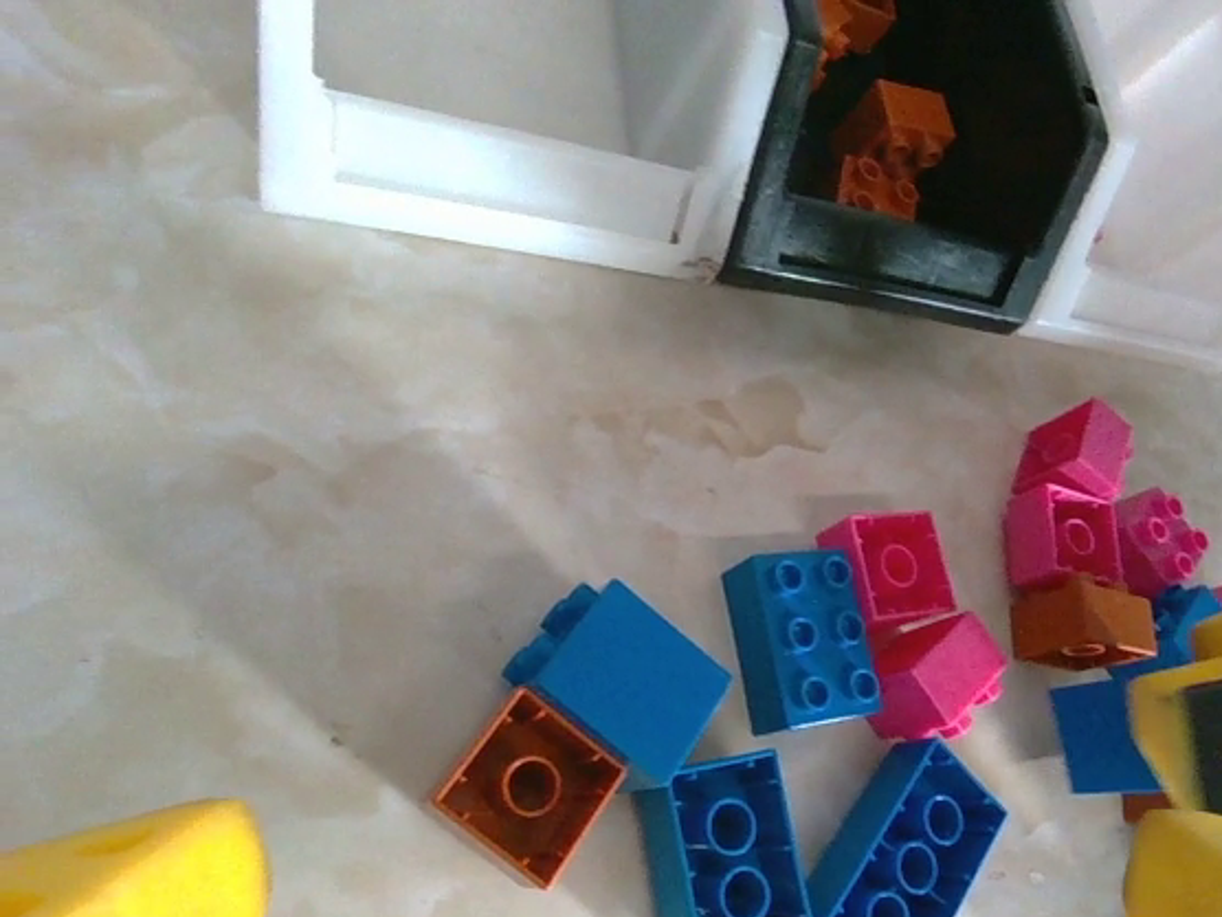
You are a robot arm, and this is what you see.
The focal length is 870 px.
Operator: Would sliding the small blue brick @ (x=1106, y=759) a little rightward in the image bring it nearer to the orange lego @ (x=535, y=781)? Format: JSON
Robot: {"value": "no"}
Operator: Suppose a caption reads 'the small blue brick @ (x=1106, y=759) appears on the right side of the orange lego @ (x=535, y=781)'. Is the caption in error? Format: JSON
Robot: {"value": "no"}
